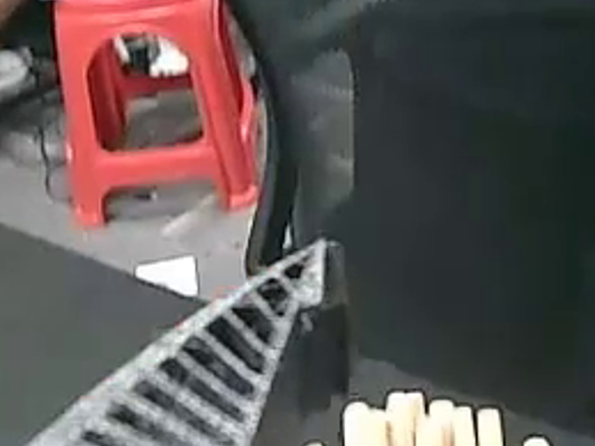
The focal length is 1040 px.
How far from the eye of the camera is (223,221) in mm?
1425

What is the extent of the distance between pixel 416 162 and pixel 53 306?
0.854ft

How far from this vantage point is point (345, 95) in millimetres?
698

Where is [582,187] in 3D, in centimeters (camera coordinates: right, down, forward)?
(17.3, -2.0, 62.3)

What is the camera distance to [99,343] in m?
0.51

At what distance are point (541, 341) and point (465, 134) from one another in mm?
141

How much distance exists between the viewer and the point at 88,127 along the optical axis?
4.662ft

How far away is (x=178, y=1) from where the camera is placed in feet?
4.40

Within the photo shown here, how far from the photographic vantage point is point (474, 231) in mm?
674

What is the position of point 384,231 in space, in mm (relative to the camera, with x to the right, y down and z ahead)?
(60, 6, 723)

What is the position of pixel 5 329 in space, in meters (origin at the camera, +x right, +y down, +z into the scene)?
(-0.136, 0.048, 0.523)

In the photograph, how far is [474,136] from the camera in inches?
25.40

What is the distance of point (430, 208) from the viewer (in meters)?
0.69

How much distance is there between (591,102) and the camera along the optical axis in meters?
0.59

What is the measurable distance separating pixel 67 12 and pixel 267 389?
51.29 inches
